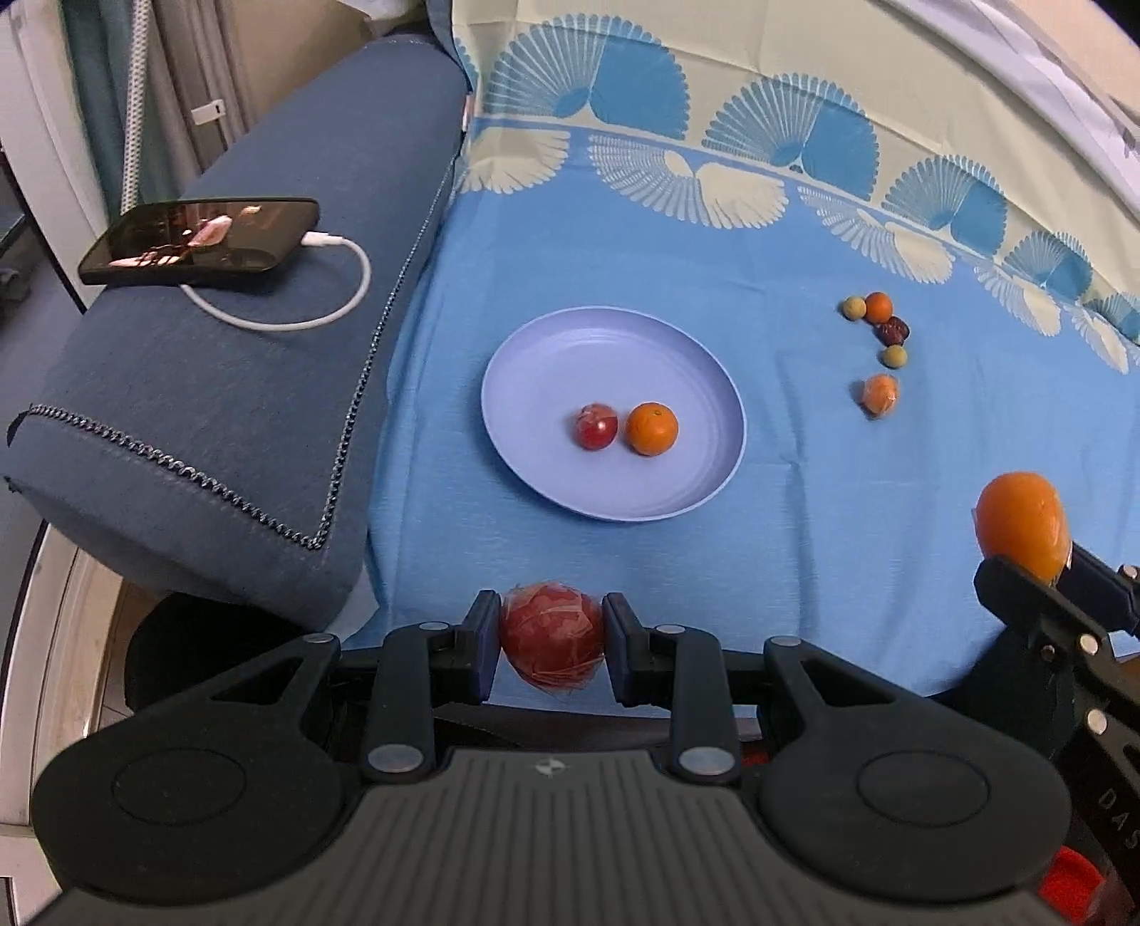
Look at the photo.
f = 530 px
Operator: I'd like to know the width of the red fruit located at (596,426). In m, please.
Robot: 0.031m wide.
Operator: I'd like to know the width of the lilac plate. In m, please.
Robot: 0.202m wide.
Operator: Work out which of the phone and the blue cloth located at (841,541) is closer to the camera.
Robot: I'd say the phone.
Operator: How far does the camera sit from the red fruit located at (596,426), in m?
Robot: That's 0.376m.
Operator: Could you estimate how far the lilac plate is from the camera, in m?
Robot: Estimated at 0.427m.
